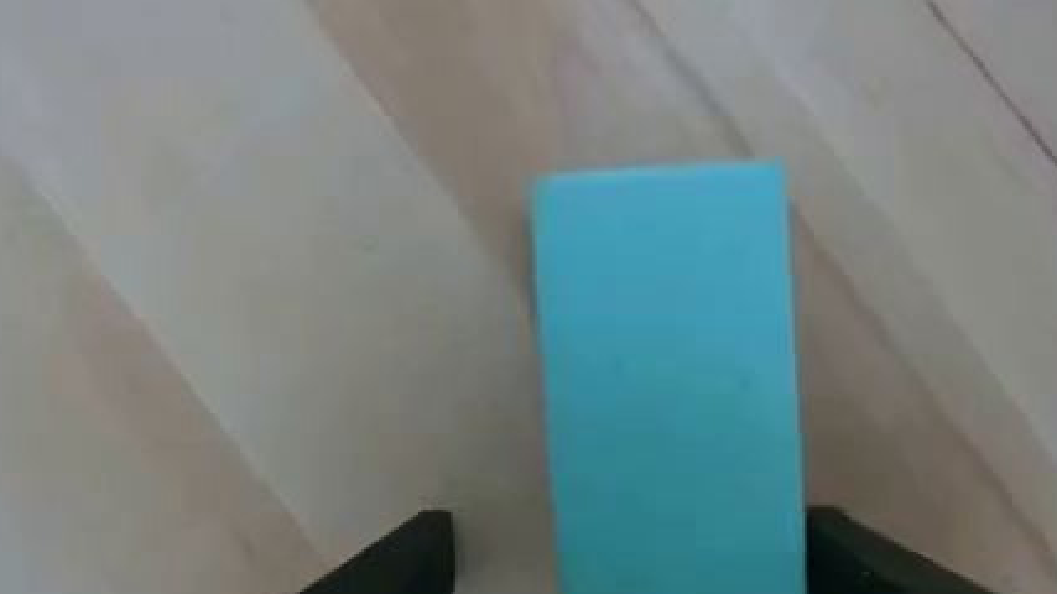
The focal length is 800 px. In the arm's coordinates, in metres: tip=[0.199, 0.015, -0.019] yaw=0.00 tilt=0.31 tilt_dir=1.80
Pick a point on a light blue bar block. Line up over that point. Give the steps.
Light blue bar block: at (667, 454)
Going straight down, the gripper lands at: (626, 547)
Offset right in the image ≈ 0.003 m
Offset up in the image ≈ 0.016 m
Image right, in the arm's axes = (cos(yaw), sin(yaw)) = (cos(0.00), sin(0.00)) = (1.000, 0.000)
Image up, in the arm's axes = (-sin(yaw), cos(yaw)) = (0.000, 1.000)
Move = offset right · image right + offset up · image up = 0.003 · (1.000, 0.000) + 0.016 · (0.000, 1.000) = (0.003, 0.016) m
Goal = tip + move = (0.199, 0.015) + (0.003, 0.016) = (0.202, 0.031) m
Length of the move = √(0.003² + 0.016²) = 0.016 m
Lined up to begin with (within 0.02 m)? 0.016 < 0.02, so yes
